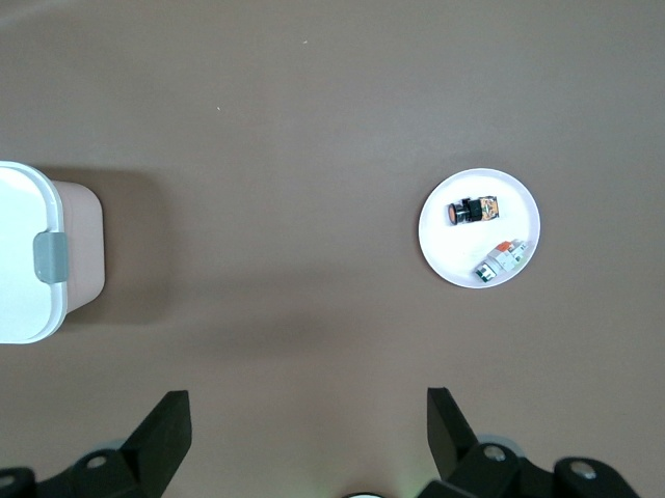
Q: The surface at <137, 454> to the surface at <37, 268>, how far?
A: approx. 0.504m
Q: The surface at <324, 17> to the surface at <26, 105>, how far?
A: approx. 0.493m
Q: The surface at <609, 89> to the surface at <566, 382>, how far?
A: approx. 0.466m
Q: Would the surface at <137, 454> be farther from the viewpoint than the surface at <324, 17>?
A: no
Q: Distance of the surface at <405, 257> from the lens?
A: approx. 0.644m
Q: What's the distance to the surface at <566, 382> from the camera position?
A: approx. 0.661m
